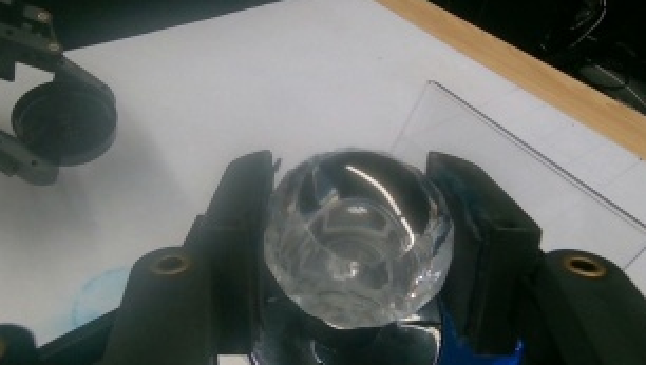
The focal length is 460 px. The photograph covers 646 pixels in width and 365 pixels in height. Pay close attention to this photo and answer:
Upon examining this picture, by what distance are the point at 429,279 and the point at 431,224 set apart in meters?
0.010

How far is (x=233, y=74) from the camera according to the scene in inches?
16.76

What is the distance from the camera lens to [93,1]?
0.827 m

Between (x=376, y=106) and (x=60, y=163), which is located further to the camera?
(x=376, y=106)

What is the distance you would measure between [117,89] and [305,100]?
0.166 meters

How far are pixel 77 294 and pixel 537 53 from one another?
1761 millimetres

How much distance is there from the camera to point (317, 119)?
385 mm

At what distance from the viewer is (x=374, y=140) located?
37.1 cm

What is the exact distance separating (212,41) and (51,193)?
0.232 meters

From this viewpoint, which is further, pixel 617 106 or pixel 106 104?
pixel 617 106

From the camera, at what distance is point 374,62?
0.458m

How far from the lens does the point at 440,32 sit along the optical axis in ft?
1.777

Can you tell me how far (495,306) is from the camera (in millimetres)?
81

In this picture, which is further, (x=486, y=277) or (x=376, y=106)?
(x=376, y=106)

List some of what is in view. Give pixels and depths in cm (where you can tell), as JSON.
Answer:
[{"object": "clear faceted knob", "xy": [362, 262]}, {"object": "cap", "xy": [64, 119], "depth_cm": 25.0}]

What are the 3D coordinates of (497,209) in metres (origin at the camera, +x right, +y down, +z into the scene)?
(0.031, 0.005, 0.083)

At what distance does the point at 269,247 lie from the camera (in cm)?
8.7

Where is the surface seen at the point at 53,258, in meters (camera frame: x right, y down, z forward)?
(-0.163, 0.046, 0.273)
